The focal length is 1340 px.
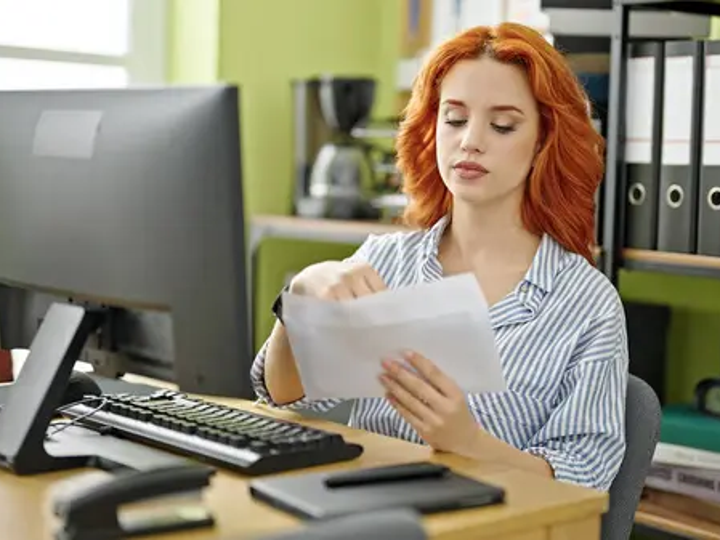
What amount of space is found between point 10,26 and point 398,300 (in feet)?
6.13

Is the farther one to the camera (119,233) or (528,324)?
(528,324)

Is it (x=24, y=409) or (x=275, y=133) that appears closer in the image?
(x=24, y=409)

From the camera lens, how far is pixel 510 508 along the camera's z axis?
4.01 ft

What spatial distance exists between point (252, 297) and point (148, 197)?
5.46ft

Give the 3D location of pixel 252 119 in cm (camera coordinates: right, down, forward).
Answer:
(-25, -35, 308)

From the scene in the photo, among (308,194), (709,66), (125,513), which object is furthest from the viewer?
(308,194)

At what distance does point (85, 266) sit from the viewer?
1396 millimetres

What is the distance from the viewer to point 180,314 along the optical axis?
1.33 meters

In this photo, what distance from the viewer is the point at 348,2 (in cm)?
325

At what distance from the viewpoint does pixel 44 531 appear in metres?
1.16

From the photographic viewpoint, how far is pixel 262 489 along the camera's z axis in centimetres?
123

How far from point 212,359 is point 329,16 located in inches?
78.8

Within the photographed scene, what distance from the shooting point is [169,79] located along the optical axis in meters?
3.14

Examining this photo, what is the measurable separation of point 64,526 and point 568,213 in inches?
36.2

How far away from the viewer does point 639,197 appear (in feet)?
7.39

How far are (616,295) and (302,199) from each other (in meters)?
1.39

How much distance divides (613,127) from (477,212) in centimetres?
57

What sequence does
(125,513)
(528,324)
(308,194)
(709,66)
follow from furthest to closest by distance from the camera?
(308,194)
(709,66)
(528,324)
(125,513)

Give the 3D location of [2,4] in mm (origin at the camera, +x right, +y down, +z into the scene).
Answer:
(-772, -574, 2898)

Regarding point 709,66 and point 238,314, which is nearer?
point 238,314

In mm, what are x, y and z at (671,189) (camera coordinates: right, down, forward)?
(513, -132, 2196)

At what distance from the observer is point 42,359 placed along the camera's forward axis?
55.6 inches
